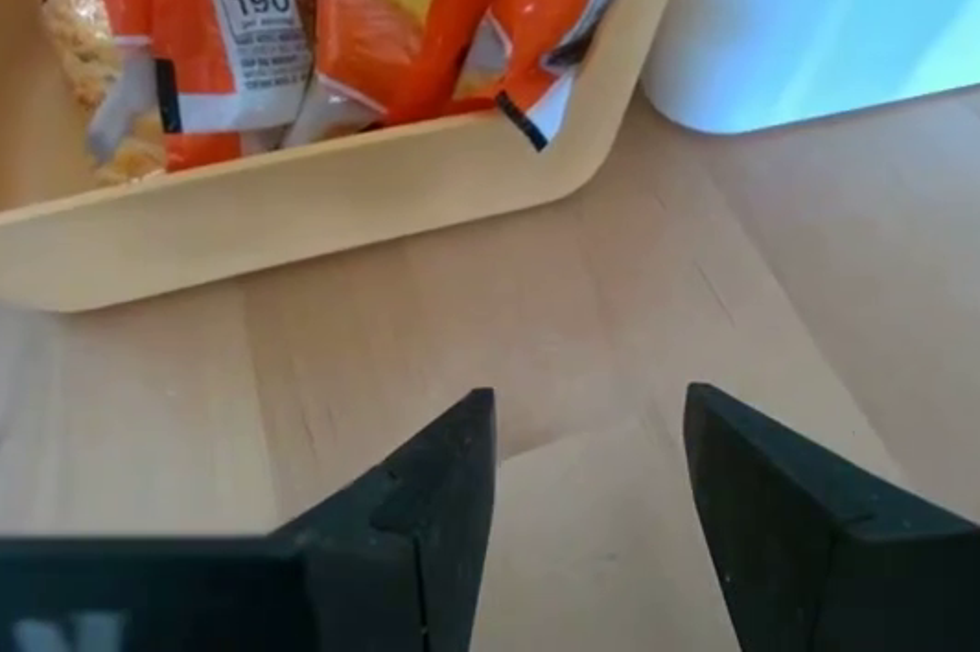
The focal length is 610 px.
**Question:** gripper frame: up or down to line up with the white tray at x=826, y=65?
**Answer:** Up.

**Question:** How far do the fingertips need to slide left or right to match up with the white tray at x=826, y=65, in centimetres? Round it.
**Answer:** Right by 7 cm.

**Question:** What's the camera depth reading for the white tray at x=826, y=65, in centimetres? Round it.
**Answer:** Approx. 17 cm.

